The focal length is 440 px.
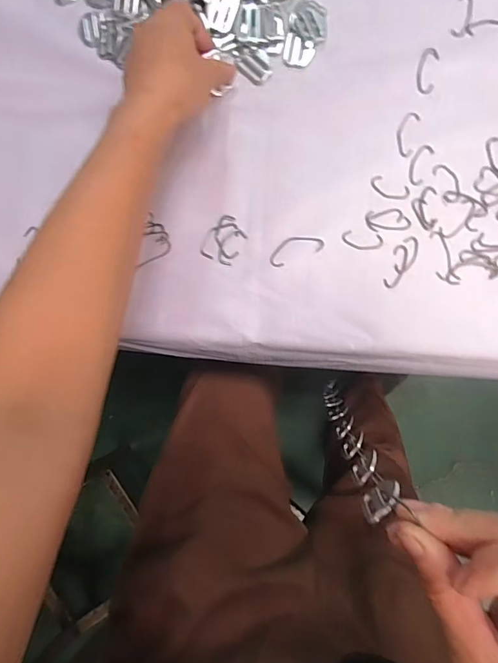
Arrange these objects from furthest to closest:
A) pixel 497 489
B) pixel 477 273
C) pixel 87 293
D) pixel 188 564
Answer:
pixel 497 489 → pixel 188 564 → pixel 477 273 → pixel 87 293

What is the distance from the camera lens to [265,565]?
0.418 m

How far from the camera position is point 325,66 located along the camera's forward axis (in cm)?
37.8

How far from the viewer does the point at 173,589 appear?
0.401 metres

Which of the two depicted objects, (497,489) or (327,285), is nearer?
(327,285)

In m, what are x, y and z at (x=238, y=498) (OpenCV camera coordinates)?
(-0.011, 0.166, 0.440)

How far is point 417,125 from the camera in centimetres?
36.6

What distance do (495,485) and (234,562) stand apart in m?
0.918

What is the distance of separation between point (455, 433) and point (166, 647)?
922 mm

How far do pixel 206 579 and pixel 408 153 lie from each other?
414 mm

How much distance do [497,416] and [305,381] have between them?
0.600 meters

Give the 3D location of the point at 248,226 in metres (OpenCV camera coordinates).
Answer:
(-0.001, -0.089, 0.376)

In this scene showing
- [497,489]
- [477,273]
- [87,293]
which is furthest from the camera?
[497,489]

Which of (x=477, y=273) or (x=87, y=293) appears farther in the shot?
(x=477, y=273)

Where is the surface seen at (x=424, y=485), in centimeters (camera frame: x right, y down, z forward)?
(43.5, 38.2, 109.0)

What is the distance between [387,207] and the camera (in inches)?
14.37

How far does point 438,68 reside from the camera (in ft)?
1.202

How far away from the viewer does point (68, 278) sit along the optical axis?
9.74 inches

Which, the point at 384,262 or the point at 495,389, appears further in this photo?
the point at 495,389

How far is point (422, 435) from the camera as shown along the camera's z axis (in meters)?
1.093

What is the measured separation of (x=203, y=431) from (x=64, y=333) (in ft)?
0.904

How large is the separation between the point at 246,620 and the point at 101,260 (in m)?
0.337

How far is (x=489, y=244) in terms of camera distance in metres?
0.354
